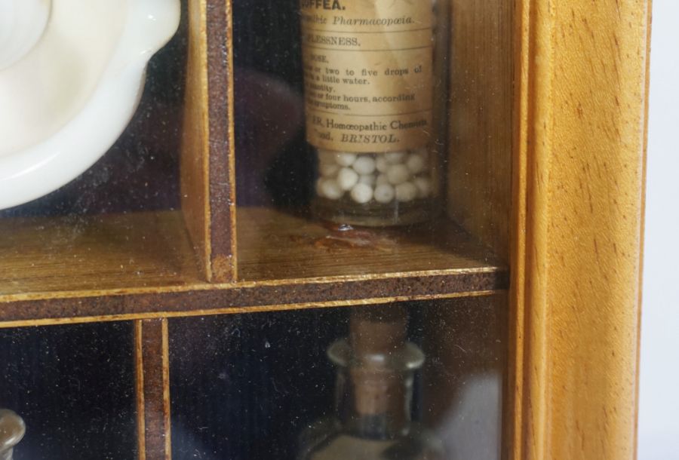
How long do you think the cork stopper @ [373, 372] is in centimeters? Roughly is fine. 2 cm
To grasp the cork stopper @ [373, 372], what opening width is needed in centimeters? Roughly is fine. 1 cm
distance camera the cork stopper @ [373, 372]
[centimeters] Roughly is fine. 34 cm
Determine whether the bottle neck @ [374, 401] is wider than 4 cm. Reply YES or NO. NO
